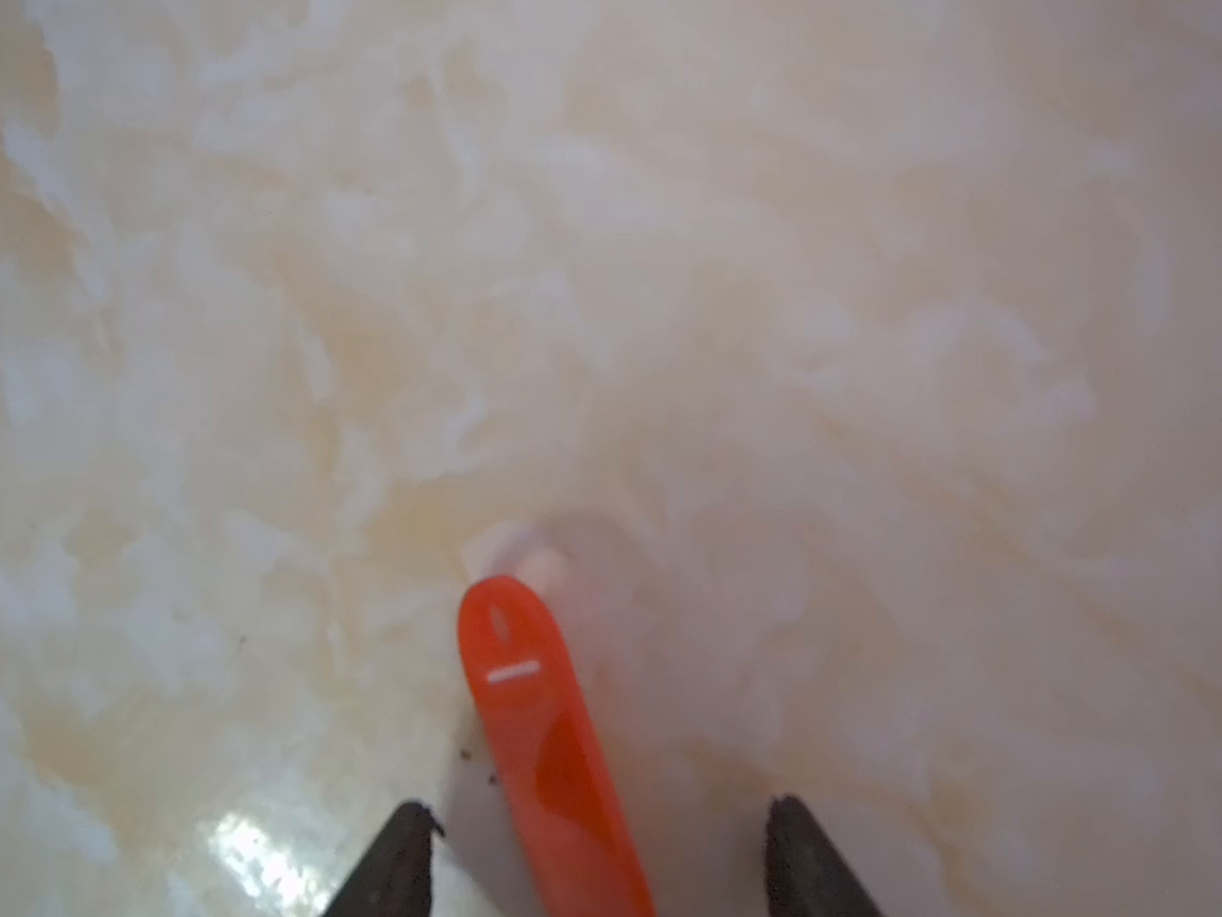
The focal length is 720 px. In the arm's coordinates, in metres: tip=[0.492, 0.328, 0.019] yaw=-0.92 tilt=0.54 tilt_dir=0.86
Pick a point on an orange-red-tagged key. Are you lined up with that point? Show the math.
Orange-red-tagged key: pixel (549, 742)
Going straight down, the gripper lands at: (586, 841)
Offset right in the picture: about -0.004 m
Offset up in the picture: about 0.011 m
Picture right, in the arm's axes = (cos(yaw), sin(yaw)) = (cos(-0.92), sin(-0.92)) = (0.606, -0.796)
Picture up, in the arm's axes = (-sin(yaw), cos(yaw)) = (0.796, 0.606)
Move = offset right * picture right + offset up * picture up = -0.004 * (0.606, -0.796) + 0.011 * (0.796, 0.606) = (0.006, 0.010) m
New position = tip + move = (0.492, 0.328) + (0.006, 0.010) = (0.498, 0.338) m
Distance to move = sqrt(0.006^2 + 0.010^2) = 0.012 m
Lined up (within 0.02 m)? 0.012 < 0.02, so yes
